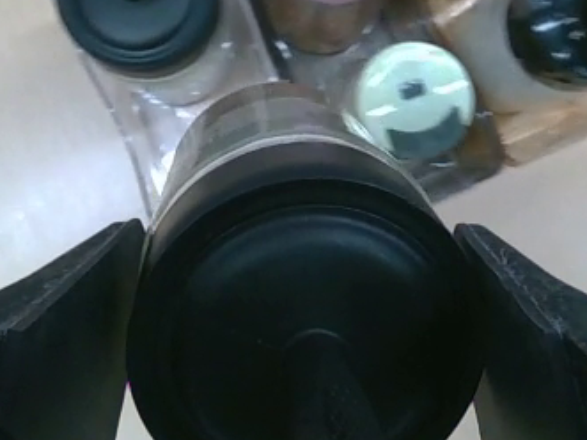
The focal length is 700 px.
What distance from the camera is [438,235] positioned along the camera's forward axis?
0.118 metres

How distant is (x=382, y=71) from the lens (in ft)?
0.877

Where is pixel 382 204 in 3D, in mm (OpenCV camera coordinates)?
(15, -3, 115)

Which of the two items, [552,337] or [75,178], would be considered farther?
[75,178]

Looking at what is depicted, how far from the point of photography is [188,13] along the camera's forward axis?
0.846 feet

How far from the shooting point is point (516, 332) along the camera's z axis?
0.348 feet

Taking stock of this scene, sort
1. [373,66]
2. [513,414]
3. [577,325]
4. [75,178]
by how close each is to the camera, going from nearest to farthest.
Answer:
[577,325] < [513,414] < [373,66] < [75,178]

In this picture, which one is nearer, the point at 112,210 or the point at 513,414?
the point at 513,414

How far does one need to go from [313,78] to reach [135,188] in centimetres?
11.2

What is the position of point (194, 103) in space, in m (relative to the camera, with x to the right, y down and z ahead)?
(-0.053, -0.062, 0.368)

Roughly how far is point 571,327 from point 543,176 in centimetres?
31.6

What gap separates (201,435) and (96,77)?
0.287 m

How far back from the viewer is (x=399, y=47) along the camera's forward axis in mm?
268

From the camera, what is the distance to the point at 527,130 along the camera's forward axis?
0.324 metres

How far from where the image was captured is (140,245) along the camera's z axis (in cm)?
14.9

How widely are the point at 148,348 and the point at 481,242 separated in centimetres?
6.2

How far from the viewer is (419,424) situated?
0.406 ft

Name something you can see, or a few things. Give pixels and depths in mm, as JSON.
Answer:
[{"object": "rack", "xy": [132, 125], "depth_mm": 373}, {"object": "black-capped jar", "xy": [297, 346], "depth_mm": 115}]
